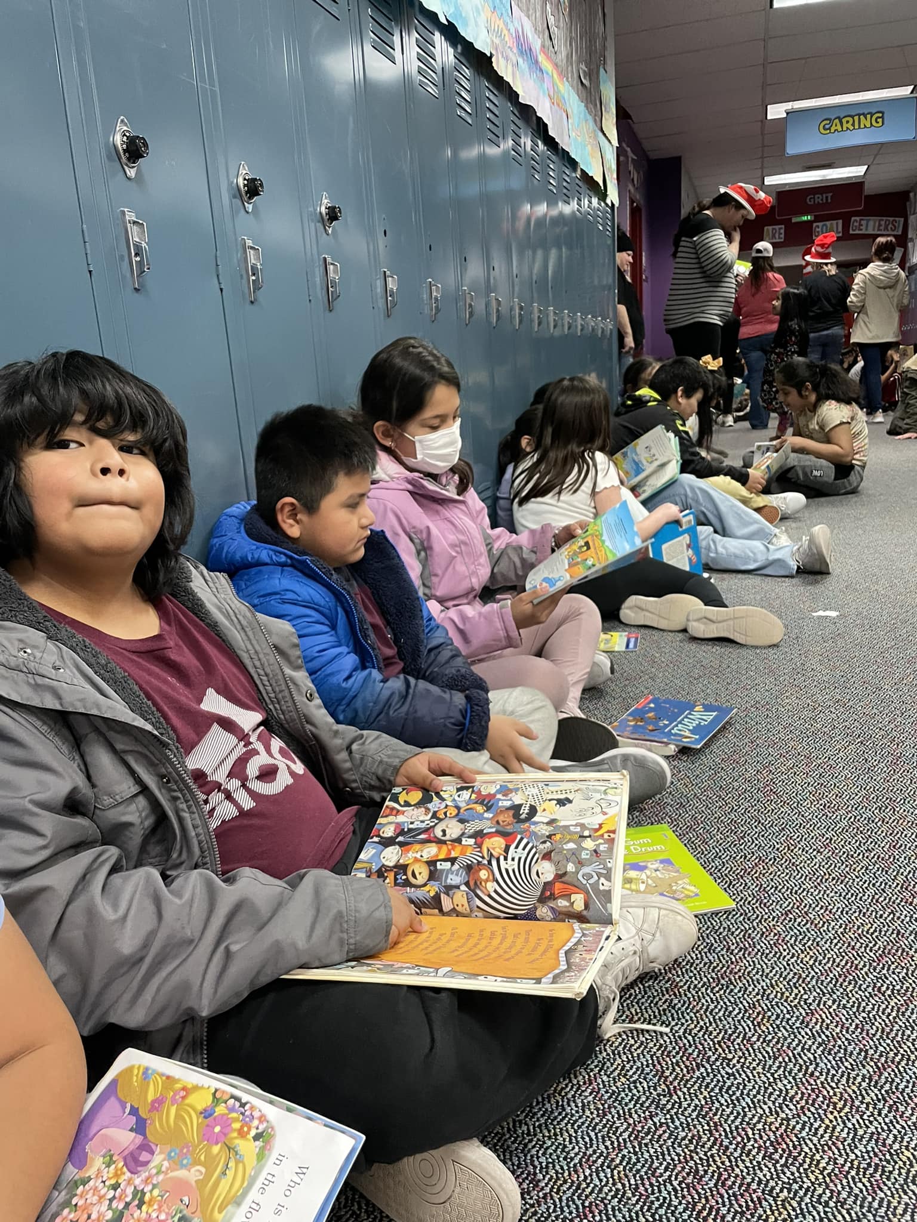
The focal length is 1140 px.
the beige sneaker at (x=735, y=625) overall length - 0.20 m
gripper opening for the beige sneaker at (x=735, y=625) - 0.07 m
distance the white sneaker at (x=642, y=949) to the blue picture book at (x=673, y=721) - 0.68 m
